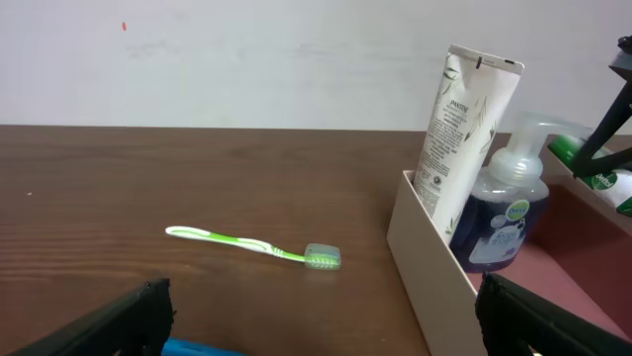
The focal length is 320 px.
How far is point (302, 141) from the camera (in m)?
0.58
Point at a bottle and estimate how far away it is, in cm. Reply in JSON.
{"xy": [506, 204], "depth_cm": 28.5}
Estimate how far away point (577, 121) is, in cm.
69.3
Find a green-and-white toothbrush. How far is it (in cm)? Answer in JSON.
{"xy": [321, 258], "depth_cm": 31.9}
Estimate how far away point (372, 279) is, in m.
0.32
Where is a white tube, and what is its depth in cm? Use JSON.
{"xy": [481, 75], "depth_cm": 23.6}
